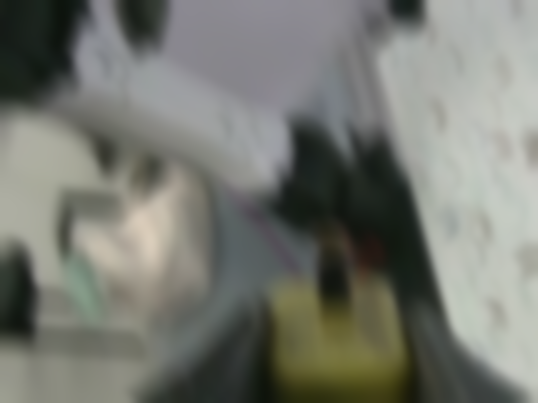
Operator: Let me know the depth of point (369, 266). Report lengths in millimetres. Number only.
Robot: 686
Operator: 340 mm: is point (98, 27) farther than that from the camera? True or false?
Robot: True
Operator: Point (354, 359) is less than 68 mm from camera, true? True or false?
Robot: False
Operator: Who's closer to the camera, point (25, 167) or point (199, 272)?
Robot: point (199, 272)
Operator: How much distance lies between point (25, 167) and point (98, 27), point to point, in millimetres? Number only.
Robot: 2755
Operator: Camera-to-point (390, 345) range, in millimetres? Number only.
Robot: 123
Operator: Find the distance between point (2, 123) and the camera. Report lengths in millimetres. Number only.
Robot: 3172
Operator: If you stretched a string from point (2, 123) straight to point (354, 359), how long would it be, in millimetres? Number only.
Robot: 3285
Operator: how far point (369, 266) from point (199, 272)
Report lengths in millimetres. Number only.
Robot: 378
